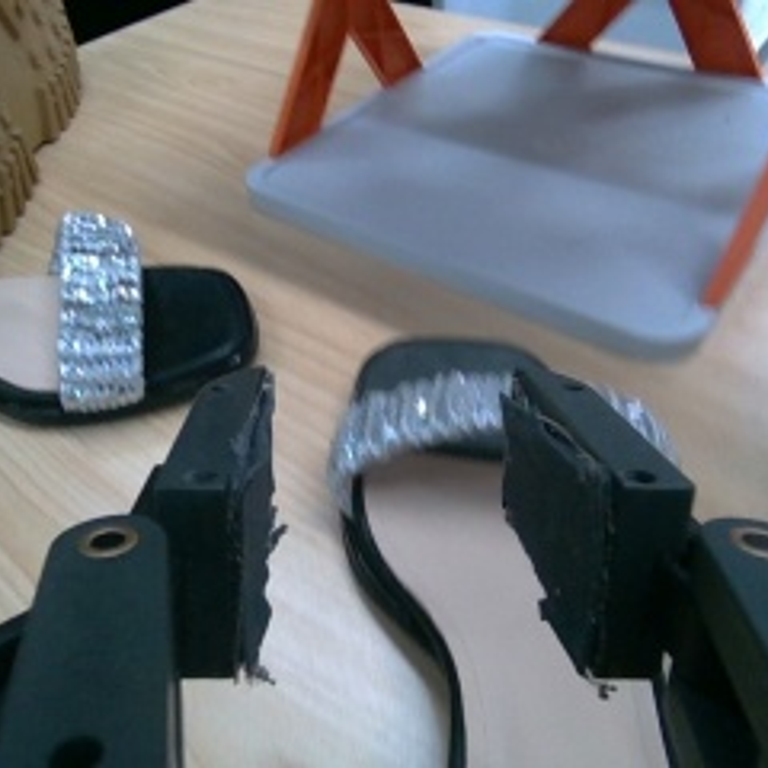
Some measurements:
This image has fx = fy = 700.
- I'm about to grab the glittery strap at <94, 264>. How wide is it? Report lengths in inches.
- approximately 1.1 in
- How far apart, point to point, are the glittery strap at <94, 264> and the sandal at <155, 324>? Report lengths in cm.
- approximately 3.3 cm
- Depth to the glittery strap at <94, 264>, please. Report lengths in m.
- approximately 0.269 m
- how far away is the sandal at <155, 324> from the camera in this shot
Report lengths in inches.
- approximately 11.0 in
